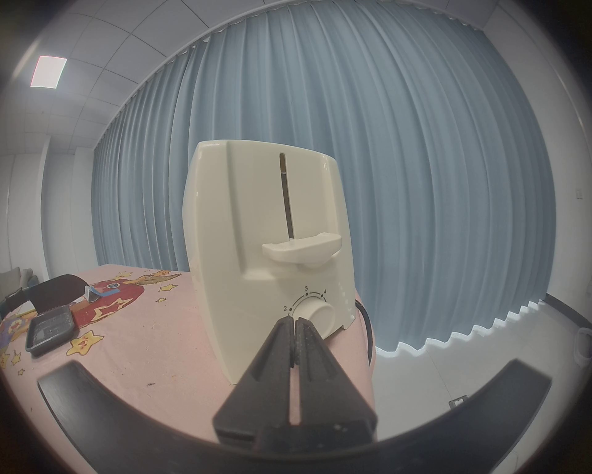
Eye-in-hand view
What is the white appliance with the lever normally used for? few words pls toasting bread
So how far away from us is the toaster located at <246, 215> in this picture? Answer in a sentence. It's roughly 87 millimetres from the lens.
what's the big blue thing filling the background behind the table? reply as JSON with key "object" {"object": "curtain"}
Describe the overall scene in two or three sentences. A gripper's black jaws are right in front of a white appliance with a lever and a dial, standing on a table with a pink cartoon-print cover. A dark tray sits further left on the table. Behind it all, a long blue curtain hangs across the room, with a lit ceiling panel at upper left.
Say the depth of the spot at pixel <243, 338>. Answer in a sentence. I'd say 82 millimetres.
